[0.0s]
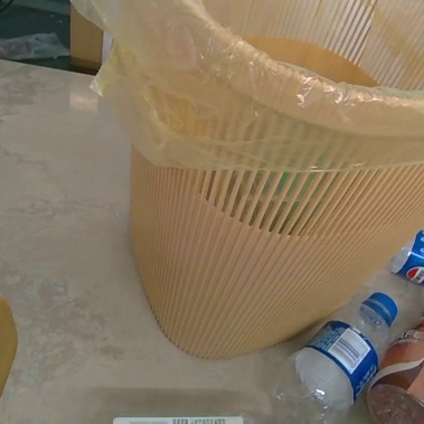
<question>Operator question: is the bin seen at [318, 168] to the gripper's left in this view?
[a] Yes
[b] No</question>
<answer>b</answer>
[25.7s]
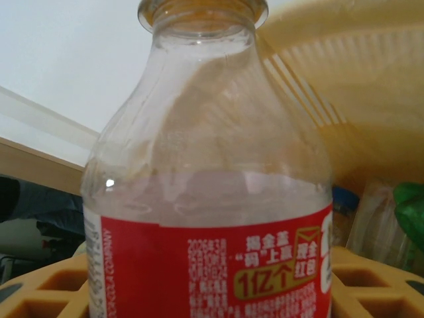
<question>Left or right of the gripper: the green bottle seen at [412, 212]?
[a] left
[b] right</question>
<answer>b</answer>
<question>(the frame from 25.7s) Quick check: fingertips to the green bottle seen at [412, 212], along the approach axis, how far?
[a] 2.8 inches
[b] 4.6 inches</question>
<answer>a</answer>
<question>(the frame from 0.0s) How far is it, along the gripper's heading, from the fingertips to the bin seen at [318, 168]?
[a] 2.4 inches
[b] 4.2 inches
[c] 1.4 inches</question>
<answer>b</answer>
